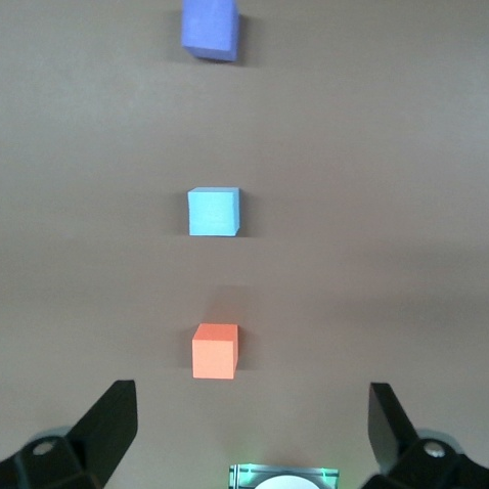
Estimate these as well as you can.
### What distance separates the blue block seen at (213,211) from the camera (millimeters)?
Around 524 millimeters.

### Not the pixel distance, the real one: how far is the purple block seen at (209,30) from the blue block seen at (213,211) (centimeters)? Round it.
approx 22 centimeters

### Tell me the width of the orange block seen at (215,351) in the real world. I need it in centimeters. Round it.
Maybe 7 centimeters.

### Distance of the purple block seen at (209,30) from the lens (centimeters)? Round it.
Roughly 47 centimeters from the viewpoint.

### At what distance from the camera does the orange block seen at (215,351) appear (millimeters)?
It's about 581 millimeters away.

